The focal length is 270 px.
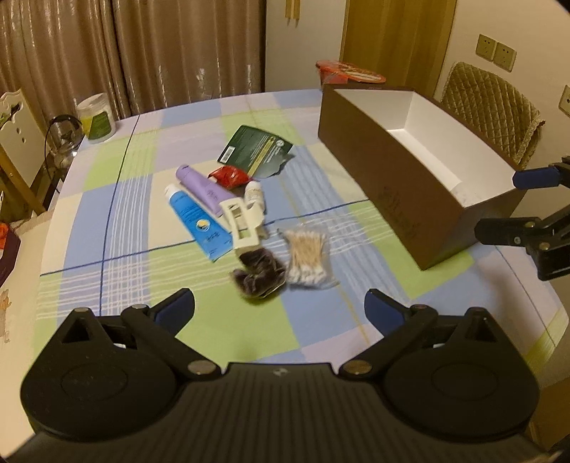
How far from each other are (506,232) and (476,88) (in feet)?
3.02

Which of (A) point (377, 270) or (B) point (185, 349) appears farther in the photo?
(A) point (377, 270)

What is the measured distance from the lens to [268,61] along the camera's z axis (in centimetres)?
131.5

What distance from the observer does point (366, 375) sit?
56 mm

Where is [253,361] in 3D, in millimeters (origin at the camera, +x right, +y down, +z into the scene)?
(-27, 136, 244)

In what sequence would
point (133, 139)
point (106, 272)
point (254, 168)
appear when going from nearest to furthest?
point (106, 272) < point (254, 168) < point (133, 139)

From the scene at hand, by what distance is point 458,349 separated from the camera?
0.06 meters

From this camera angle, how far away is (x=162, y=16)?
98.3 cm

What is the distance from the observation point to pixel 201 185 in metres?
0.39

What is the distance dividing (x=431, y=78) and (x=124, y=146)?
112.9cm

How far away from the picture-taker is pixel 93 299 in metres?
0.27

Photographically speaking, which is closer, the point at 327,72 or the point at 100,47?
the point at 327,72

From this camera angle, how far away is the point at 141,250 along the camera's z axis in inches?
12.92

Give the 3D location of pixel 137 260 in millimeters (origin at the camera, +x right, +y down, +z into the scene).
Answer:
(-191, 44, 318)

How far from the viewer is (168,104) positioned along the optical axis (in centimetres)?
138.8

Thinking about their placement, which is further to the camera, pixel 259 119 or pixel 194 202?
pixel 259 119

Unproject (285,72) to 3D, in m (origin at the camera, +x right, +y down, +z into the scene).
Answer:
(0.025, -0.758, 1.141)

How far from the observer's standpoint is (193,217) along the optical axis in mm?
350

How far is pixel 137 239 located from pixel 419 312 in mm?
363

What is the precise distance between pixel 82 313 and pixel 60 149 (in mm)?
1148

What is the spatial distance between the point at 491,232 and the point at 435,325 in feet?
0.38

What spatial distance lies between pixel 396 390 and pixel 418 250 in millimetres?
313

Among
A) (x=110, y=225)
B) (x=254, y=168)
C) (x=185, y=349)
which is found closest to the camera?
(x=185, y=349)
